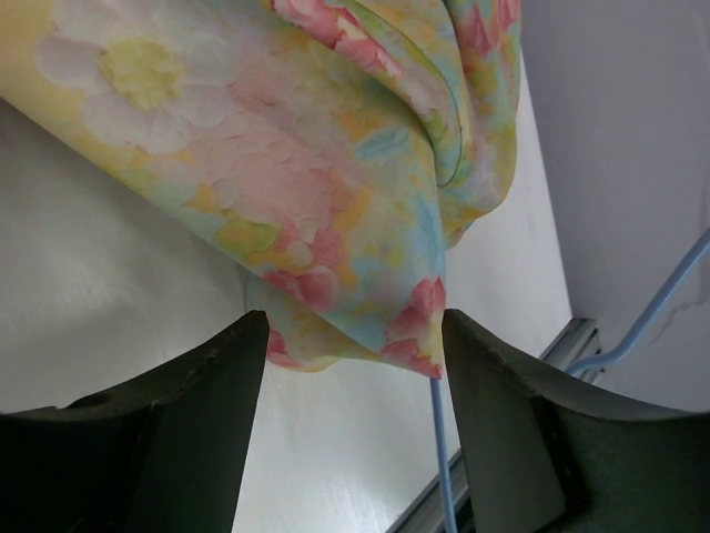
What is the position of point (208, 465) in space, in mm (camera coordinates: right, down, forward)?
(-32, 43, 91)

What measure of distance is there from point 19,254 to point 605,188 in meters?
0.578

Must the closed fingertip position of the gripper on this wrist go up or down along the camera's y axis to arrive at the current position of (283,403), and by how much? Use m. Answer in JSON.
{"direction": "down", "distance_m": 0.054}

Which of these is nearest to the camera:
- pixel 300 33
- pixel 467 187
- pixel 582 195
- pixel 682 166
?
pixel 300 33

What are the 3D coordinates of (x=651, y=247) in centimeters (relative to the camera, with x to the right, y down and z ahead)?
(35.7, -2.0, 51.4)

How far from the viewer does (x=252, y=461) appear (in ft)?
0.673

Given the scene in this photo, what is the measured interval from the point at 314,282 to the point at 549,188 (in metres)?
0.510

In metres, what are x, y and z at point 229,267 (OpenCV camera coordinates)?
(-0.060, 0.001, 0.202)

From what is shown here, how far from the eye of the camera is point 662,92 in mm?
467

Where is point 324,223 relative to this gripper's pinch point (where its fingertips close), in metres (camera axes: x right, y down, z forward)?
(-0.010, -0.032, 0.002)

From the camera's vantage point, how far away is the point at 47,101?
11.9 cm

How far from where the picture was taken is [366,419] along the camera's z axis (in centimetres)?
26.4

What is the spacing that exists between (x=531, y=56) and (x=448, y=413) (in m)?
0.454

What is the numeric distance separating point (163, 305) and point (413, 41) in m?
0.145

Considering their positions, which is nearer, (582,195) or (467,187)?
(467,187)

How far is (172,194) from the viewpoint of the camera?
134 mm

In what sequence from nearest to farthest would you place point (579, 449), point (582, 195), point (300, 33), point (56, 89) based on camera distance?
point (579, 449), point (56, 89), point (300, 33), point (582, 195)

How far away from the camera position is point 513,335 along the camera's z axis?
420 mm

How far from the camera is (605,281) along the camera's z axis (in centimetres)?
55.9

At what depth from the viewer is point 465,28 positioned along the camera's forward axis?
0.201m

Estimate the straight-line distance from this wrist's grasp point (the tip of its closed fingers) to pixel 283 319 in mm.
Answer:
53

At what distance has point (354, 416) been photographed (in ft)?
0.844

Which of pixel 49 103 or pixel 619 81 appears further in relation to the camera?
pixel 619 81

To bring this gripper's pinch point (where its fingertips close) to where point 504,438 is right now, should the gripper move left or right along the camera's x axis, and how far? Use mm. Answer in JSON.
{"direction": "right", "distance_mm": 32}

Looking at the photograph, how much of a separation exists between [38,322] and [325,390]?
14.1 centimetres

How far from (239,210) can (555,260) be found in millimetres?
462

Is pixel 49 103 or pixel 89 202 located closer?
pixel 49 103
